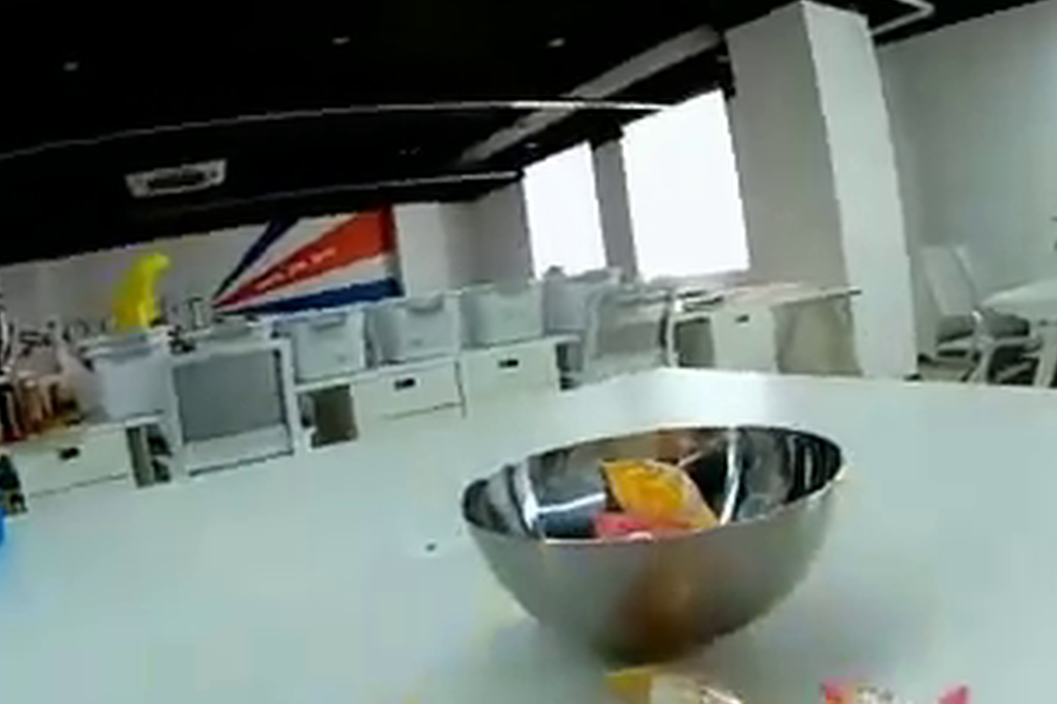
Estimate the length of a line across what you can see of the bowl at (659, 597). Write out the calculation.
Physical span ≈ 15.5 cm
Edge pixels: (493, 577), (830, 510)
Span in pixels = √((830 - 493)² + (577 - 510)²) = 344 px
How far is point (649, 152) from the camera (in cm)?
577.5
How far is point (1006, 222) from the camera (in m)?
4.27
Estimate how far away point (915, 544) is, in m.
0.43
